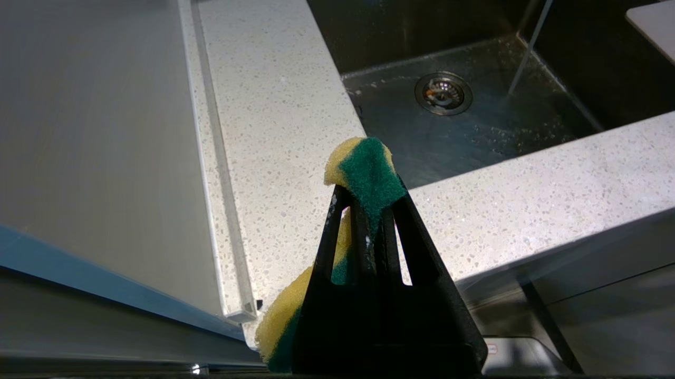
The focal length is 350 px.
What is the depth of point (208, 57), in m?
0.454
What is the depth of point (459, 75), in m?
0.705
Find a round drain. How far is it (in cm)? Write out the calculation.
Pixel: (444, 95)
Edge pixels: (415, 93), (472, 93)
Size in the image = 472 - 415 = 57 px
True size ~ 11.4 cm
Distance from the camera = focal length * true size / size in the image = 350 * 11.4 / 57 = 70.0 cm
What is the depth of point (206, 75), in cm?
39.0
